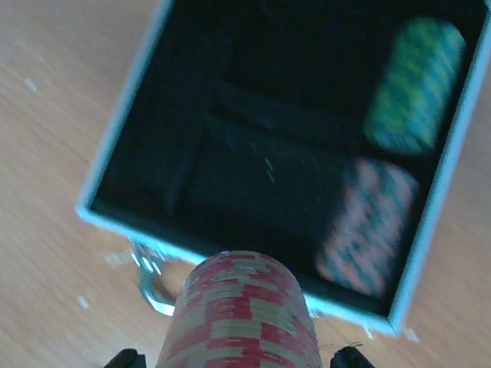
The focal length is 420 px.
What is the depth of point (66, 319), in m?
0.294
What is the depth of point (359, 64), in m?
0.278
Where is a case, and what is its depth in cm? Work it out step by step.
Pixel: (234, 134)
Edges: (134, 66), (451, 175)
Size in pixels = √((451 − 134)² + (175 − 66)²) = 335 px
Actual size ≈ 20.8 cm
Distance = focal length × actual size / size in pixels = 420 × 20.8 / 335 = 26.1 cm
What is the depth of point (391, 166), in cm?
24.9
